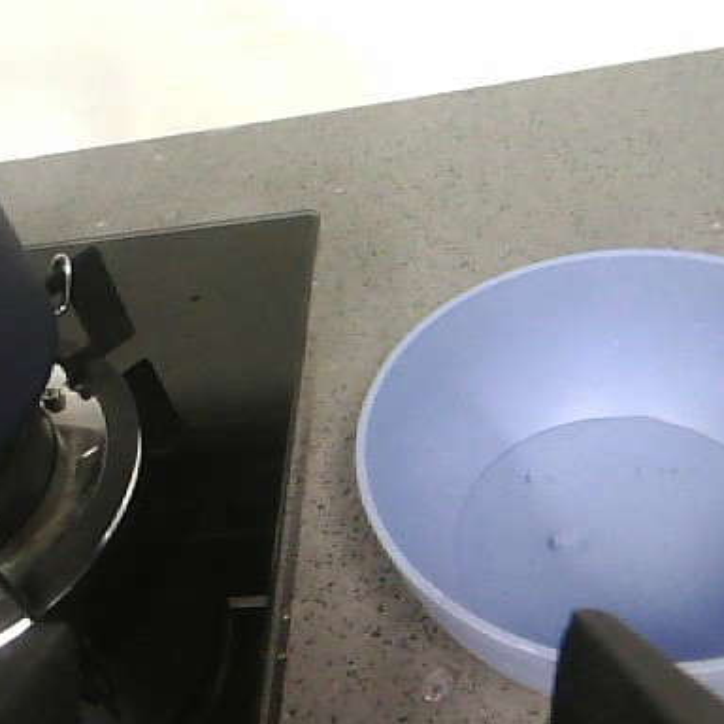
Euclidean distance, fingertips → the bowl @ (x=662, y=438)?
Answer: About 246 mm
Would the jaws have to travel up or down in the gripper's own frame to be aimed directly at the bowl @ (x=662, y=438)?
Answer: Down
